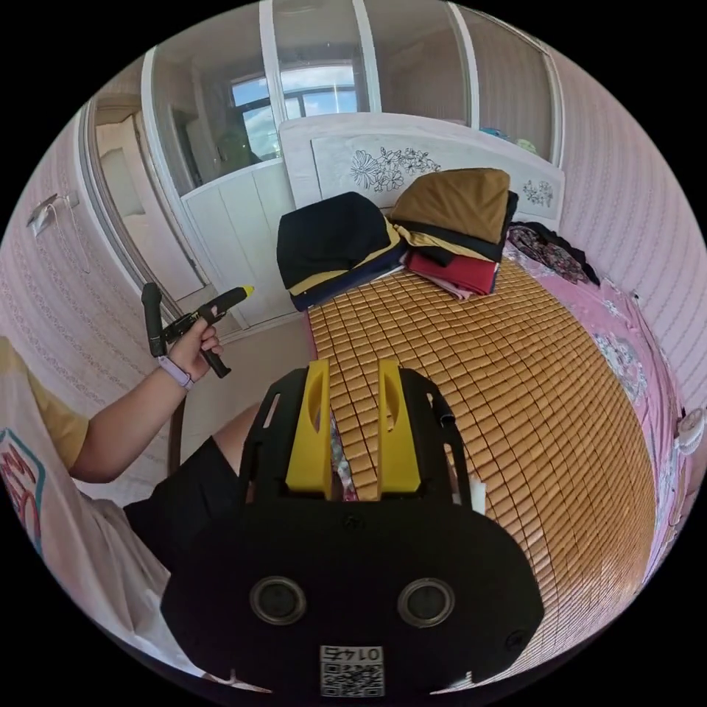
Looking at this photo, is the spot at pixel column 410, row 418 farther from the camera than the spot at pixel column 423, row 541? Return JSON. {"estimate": true}
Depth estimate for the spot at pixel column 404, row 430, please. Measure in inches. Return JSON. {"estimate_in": 2.9}
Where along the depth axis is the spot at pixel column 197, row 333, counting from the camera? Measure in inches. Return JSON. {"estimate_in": 10.6}
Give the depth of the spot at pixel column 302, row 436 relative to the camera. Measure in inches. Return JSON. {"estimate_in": 2.9}
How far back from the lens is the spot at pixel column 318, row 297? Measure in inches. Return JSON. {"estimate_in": 17.7}
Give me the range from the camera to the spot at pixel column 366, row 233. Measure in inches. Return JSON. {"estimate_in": 14.3}
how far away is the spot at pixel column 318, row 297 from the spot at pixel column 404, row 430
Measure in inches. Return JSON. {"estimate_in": 16.7}
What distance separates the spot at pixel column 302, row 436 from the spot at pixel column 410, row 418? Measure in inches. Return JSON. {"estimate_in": 1.7}
